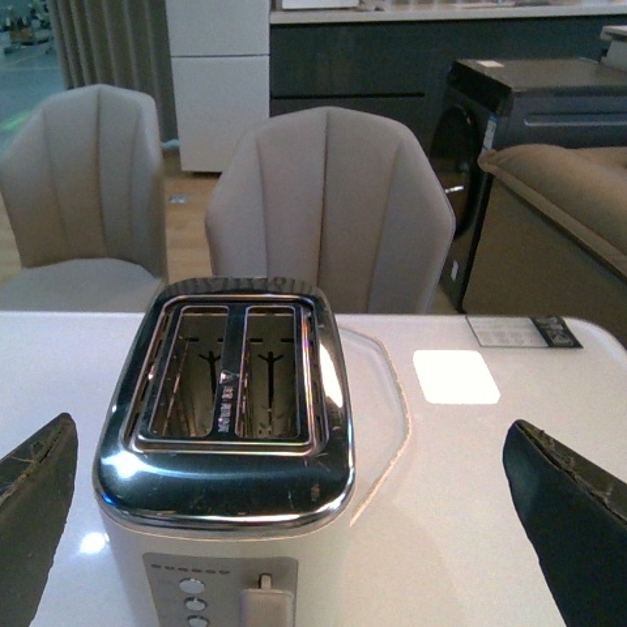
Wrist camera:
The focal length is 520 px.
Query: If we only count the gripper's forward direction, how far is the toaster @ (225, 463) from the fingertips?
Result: It's 13.5cm.
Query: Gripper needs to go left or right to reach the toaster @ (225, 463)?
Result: Left, judging by the image.
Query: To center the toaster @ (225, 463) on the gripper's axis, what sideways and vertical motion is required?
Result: Shift 2.1cm left and 14.5cm down.
